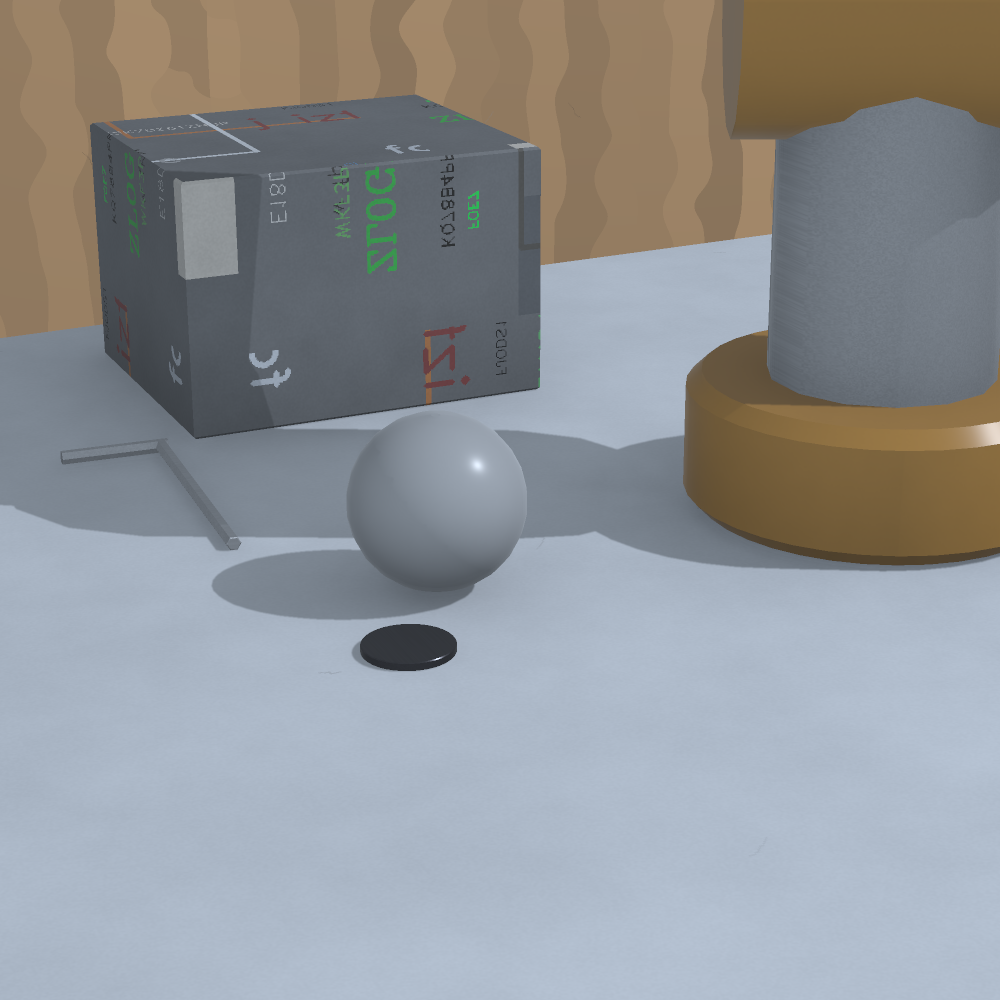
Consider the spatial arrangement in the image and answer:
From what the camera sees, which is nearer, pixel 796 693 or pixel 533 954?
pixel 533 954

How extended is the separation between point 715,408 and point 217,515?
0.423 feet

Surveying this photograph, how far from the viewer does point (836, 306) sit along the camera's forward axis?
1.825ft

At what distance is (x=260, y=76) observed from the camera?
3.649ft

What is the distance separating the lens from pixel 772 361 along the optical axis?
22.83 inches

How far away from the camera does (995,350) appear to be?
22.60 inches

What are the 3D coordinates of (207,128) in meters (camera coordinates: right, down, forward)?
(-0.088, -0.112, 0.688)

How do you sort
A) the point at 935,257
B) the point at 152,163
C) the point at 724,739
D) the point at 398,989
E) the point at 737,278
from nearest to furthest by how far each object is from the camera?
the point at 398,989
the point at 724,739
the point at 935,257
the point at 152,163
the point at 737,278

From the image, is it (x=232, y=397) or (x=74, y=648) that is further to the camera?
(x=232, y=397)

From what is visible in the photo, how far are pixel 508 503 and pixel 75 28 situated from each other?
0.61m

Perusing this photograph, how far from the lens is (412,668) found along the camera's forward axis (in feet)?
1.64

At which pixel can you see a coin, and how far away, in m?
(408,647), 0.507 m

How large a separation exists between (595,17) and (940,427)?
68.4 cm

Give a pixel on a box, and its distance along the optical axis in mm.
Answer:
[317, 260], 644 mm

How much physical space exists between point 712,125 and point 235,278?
2.132ft

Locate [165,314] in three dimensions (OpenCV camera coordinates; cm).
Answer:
(-9.6, -5.3, 65.3)

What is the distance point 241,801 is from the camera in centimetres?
44.4

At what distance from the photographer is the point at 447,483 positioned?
1.697ft

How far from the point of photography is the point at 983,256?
0.56 m
